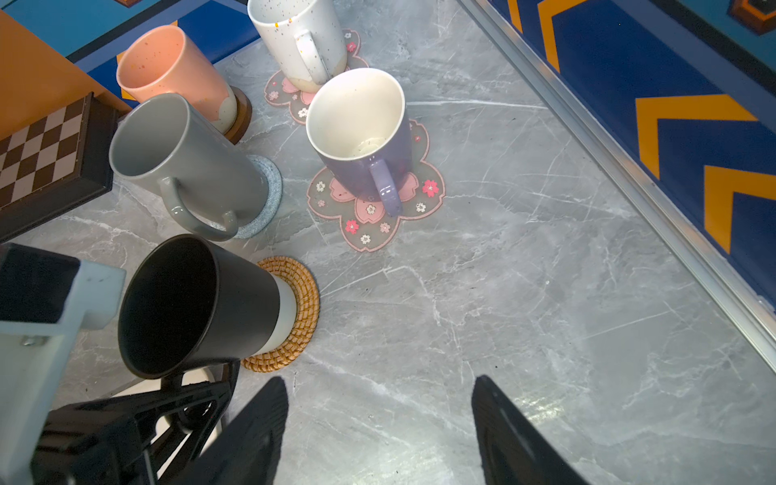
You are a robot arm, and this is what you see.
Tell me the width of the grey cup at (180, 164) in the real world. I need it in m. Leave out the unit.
0.080
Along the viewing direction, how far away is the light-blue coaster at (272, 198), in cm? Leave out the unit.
32.5
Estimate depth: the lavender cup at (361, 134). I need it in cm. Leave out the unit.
30.0
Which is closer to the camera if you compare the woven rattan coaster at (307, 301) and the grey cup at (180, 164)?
grey cup
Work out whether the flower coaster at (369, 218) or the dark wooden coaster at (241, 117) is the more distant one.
dark wooden coaster
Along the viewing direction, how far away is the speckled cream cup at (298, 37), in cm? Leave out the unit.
28.5
